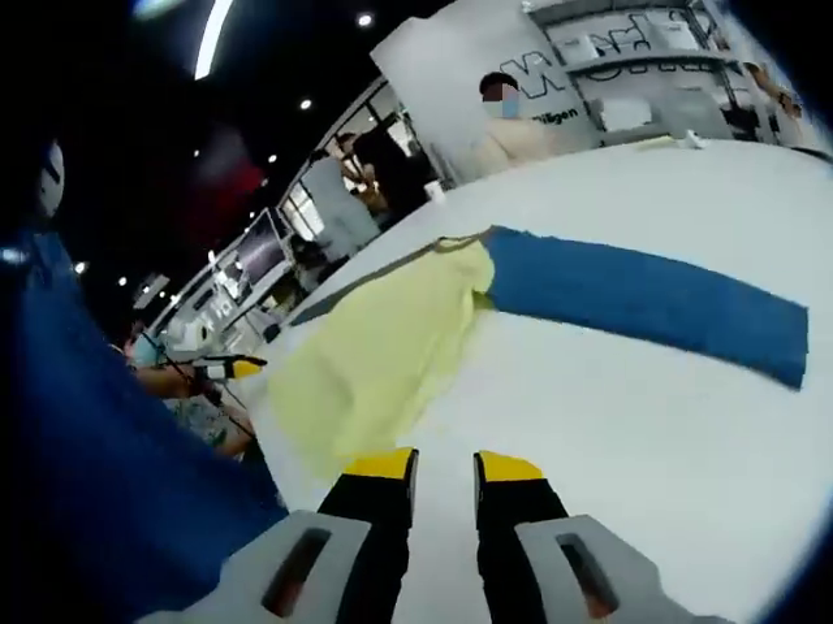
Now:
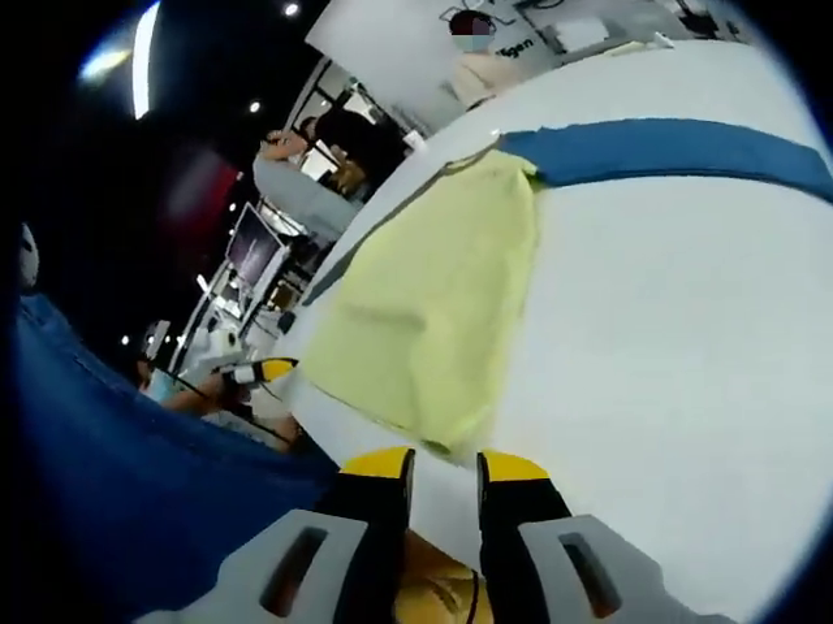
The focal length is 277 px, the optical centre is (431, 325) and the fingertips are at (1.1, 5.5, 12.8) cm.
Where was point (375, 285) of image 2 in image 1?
[341, 339]
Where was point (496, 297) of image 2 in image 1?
[400, 404]
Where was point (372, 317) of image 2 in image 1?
[328, 371]
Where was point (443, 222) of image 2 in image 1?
[405, 306]
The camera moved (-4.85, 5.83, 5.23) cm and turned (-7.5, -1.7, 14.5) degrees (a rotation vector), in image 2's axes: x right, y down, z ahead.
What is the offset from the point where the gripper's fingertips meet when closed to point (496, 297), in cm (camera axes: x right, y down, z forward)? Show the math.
Same point in image 1: (400, 404)
Lens distortion: small
Corrected for the turn = (400, 404) rotated by (7.5, 1.7, -14.5) degrees = (425, 370)
Shift in y = 370 − 297 = 73 px
Pixels from centre = 370 − 325 = 45 px
Depth = (focal length × move down − pixels from centre × move ahead) ÷ shift = (277 × 5.83 − 45 × 5.23) ÷ 73 = (1614.91 − 235.35) ÷ 73 = 1379.56 ÷ 73 = 18.9 cm
Right of the camera = (x − centre x) × depth ÷ focal length = (496 − 431) × 18.9 ÷ 277 = 4.4 cm
Down from the camera = (y − centre y) × depth ÷ focal length = (297 − 325) × 18.9 ÷ 277 = -1.9 cm
From the fingertips = (right, down, depth) − fingertips = (4.4, -1.9, 18.9) − (1.1, 5.5, 12.8) = (3.3, -7.4, 6.1) cm
Would closing now pinch that exact spot? no
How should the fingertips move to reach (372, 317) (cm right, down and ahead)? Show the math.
Same point in image 1: (328, 371)
Lens distortion: too large to triangulate
Depth ≈ 30.4 cm
Right of the camera = (x − centre x) × depth ÷ focal length = (372 − 431) × 30.4 ÷ 277 = -6.5 cm
Down from the camera = (y − centre y) × depth ÷ focal length = (317 − 325) × 30.4 ÷ 277 = -0.9 cm
From the fingertips = (right, down, depth) − fingertips = (-6.5, -0.9, 30.4) − (1.1, 5.5, 12.8) = (-7.6, -6.4, 17.6) cm
Would closing now pinch that exact spot? no
